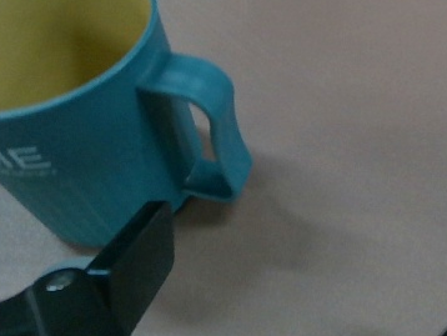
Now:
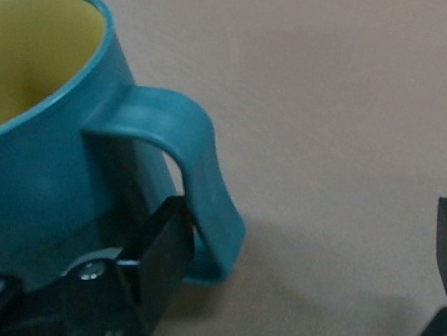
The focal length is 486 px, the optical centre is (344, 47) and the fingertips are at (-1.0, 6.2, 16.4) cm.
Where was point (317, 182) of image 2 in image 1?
[311, 126]
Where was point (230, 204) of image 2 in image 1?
[241, 141]
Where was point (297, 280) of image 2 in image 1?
[292, 202]
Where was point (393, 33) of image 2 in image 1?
out of view
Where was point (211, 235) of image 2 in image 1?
[228, 166]
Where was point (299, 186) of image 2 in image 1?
[295, 127]
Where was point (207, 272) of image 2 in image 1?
[221, 193]
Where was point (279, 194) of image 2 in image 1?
[278, 132]
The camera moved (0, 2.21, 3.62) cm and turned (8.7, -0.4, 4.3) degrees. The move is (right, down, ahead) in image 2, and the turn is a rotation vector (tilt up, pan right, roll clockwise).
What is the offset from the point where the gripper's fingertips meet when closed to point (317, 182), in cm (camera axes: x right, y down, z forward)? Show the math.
Match in image 1: (311, 126)
Lens distortion: small
With the camera's turn undone = (311, 126) rotated by (-8.7, 0.4, -4.3) degrees = (322, 206)
Parallax in y = 206 - 182 = 24 px
Pixels from centre = 206 - 47 = 159 px
Depth = (focal length · move down - pixels from centre · move ahead) / parallax = (486 · 2.21 - 159 · 3.62) / 24 = (1074.06 - 575.58) / 24 = 498.48 / 24 = 20.8 cm
Right of the camera = (x - centre x) · depth / focal length = (317 - 344) · 20.8 / 486 = -1.2 cm
Down from the camera = (y - centre y) · depth / focal length = (182 - 47) · 20.8 / 486 = 5.8 cm
From the fingertips = (right, down, depth) - fingertips = (-1.2, 5.8, 20.8) - (-1.0, 6.2, 16.4) = (-0.2, -0.4, 4.4) cm
Would the fingertips close on that exact spot? no
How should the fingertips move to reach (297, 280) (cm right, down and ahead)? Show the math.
Match in image 1: (292, 202)
Lens distortion: small, but there's too little parallax to triangulate reliably
Depth by eye ≈ 17.4 cm
Right of the camera = (x - centre x) · depth / focal length = (297 - 344) · 17.4 / 486 = -1.7 cm
Down from the camera = (y - centre y) · depth / focal length = (280 - 47) · 17.4 / 486 = 8.3 cm
From the fingertips = (right, down, depth) - fingertips = (-1.7, 8.3, 17.4) - (-1.0, 6.2, 16.4) = (-0.7, 2.1, 1.0) cm
Would the fingertips close on that exact spot? no
